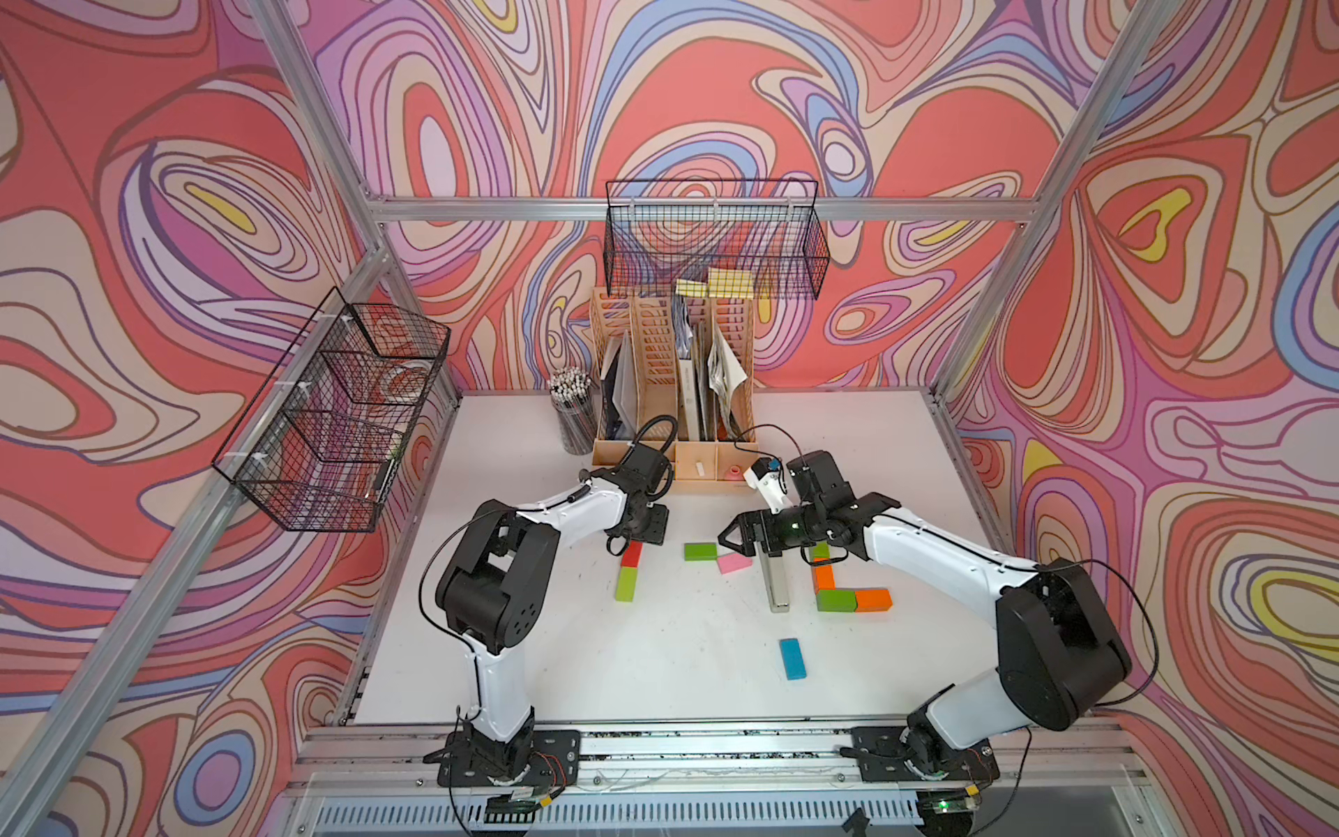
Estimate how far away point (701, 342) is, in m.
1.005
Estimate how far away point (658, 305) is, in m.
1.092
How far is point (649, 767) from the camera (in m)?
0.744
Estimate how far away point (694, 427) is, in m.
0.989
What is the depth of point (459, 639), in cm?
52.7
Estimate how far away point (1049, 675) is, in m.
0.435
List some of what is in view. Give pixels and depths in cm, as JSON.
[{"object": "green block", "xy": [693, 550], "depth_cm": 95.9}, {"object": "dark green block near organizer", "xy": [828, 601], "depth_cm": 90.2}, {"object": "beige desk organizer", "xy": [679, 373], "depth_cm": 87.6}, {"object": "clear cup of pencils", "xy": [573, 394], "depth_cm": 97.5}, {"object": "teal block", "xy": [793, 660], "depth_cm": 83.2}, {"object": "metal base rail", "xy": [759, 768], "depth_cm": 74.4}]
